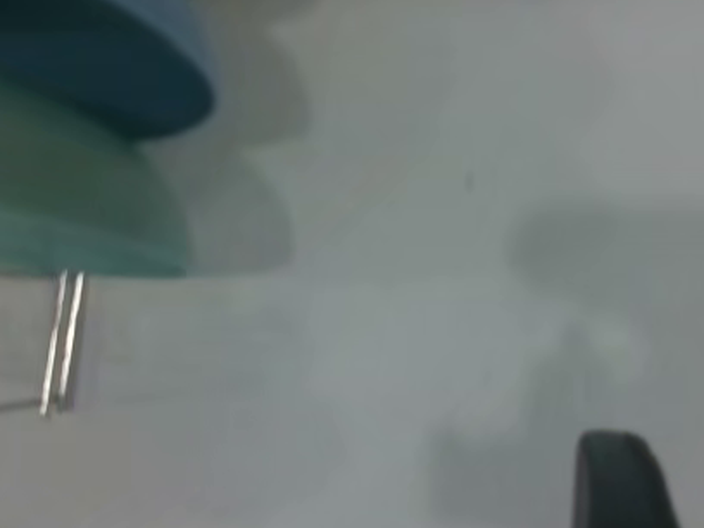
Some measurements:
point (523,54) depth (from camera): 32 cm
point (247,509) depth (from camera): 32 cm
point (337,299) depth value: 32 cm
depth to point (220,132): 33 cm
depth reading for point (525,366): 32 cm
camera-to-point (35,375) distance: 33 cm
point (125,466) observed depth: 32 cm
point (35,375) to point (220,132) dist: 9 cm
